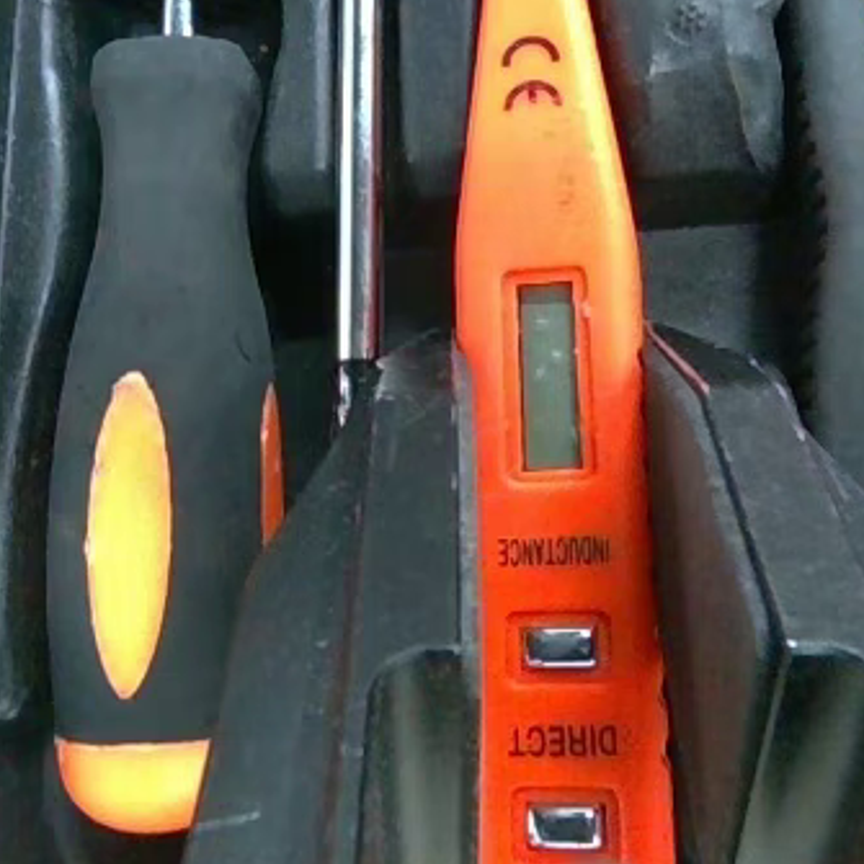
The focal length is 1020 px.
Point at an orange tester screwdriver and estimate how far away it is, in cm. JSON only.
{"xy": [540, 331], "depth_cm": 9.1}
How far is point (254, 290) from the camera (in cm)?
10.2
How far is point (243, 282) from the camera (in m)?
0.102
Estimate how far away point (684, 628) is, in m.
0.076
